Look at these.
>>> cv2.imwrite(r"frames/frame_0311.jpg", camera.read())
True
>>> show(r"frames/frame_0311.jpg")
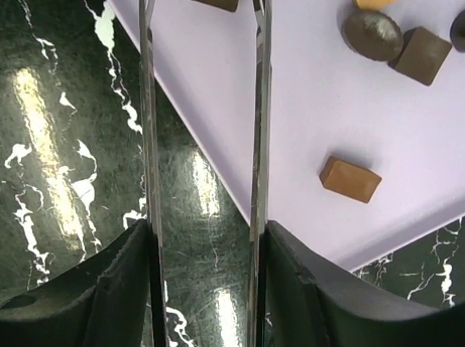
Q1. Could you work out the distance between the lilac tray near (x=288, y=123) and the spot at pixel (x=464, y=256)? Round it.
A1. That's roughly 20 centimeters.

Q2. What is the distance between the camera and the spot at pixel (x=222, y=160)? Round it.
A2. About 26 centimeters from the camera.

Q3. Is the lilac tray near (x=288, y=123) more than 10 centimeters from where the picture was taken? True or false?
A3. True.

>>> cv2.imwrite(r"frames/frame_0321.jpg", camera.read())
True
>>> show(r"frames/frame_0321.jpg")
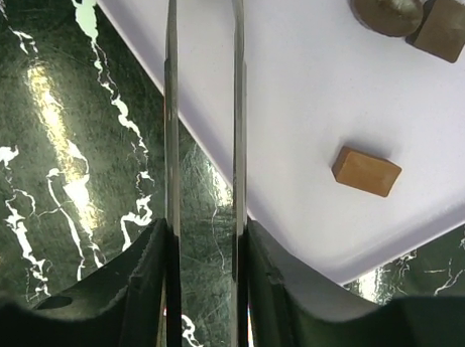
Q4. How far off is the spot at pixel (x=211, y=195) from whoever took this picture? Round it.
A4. About 26 centimeters from the camera.

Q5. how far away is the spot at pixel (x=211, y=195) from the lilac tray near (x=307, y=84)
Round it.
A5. Just about 9 centimeters.

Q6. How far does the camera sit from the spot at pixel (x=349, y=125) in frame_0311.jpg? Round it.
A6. Maybe 27 centimeters.

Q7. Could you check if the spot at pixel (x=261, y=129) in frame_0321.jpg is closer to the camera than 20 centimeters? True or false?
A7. False.

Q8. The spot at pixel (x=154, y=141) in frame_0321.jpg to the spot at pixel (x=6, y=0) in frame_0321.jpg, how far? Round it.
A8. Straight line: 11 centimeters.

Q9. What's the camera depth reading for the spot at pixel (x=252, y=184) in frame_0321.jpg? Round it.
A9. Roughly 25 centimeters from the viewpoint.

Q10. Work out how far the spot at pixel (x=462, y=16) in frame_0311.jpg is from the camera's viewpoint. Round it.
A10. Maybe 24 centimeters.

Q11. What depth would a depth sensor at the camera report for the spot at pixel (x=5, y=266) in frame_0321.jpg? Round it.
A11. About 26 centimeters from the camera.

